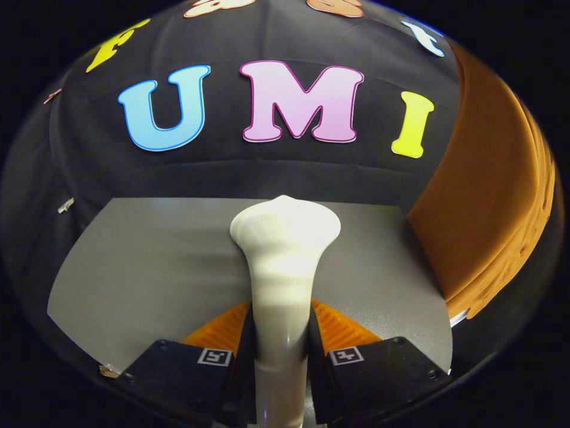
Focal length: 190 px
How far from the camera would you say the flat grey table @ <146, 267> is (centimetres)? 17.1 cm
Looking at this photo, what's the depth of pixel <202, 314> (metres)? 0.142 m
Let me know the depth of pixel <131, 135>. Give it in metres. 0.453 m
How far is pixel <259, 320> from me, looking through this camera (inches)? 4.3 in
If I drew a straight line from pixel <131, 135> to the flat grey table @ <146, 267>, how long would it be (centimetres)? 59.8 cm
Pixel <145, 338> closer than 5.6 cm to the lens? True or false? False
